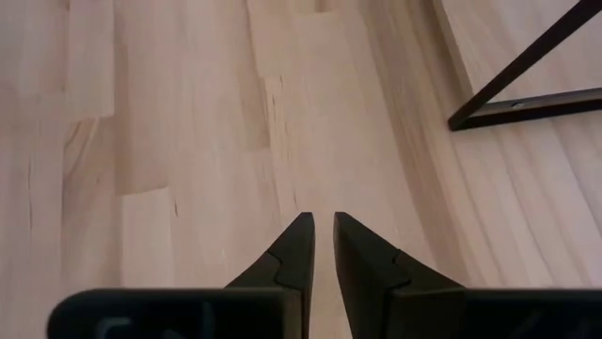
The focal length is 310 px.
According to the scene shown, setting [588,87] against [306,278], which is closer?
[306,278]

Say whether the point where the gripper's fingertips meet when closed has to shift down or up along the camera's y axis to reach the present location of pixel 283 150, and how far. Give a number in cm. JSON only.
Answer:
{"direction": "up", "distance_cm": 3.8}

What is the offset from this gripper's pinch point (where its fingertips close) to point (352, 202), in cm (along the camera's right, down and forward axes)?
(3.4, 0.8, 14.9)

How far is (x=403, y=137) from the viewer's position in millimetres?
275

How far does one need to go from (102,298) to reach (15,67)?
0.39 metres

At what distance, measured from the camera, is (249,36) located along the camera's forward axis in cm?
30.6

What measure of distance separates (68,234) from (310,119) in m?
0.23

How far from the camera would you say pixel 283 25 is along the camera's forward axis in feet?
1.01

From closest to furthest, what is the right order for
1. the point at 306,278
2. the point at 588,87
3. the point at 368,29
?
the point at 306,278 → the point at 588,87 → the point at 368,29

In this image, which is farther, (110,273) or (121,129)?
(121,129)

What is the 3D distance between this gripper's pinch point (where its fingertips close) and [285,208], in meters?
0.15

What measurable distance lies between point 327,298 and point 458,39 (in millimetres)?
238

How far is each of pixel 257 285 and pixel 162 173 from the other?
236 mm

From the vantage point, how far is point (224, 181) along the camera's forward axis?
26.4 centimetres

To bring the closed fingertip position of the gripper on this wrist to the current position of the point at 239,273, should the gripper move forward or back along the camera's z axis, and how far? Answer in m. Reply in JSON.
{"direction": "forward", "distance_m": 0.133}

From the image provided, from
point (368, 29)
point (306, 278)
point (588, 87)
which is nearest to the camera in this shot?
point (306, 278)

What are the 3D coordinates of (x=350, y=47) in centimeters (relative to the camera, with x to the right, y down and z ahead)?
(5.1, -12.3, 30.1)

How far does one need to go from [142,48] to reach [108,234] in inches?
7.16

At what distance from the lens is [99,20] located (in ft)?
1.02

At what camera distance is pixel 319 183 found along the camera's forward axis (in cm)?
26.3

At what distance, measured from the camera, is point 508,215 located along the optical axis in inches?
10.04

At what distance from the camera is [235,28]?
0.31m

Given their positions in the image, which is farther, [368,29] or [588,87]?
[368,29]

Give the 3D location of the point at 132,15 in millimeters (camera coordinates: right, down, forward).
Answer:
(-174, -162, 314)

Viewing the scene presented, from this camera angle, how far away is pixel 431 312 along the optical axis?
0.05 m

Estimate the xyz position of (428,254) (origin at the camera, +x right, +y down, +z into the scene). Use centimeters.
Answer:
(10.5, 6.7, 24.6)

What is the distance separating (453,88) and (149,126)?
0.943 ft
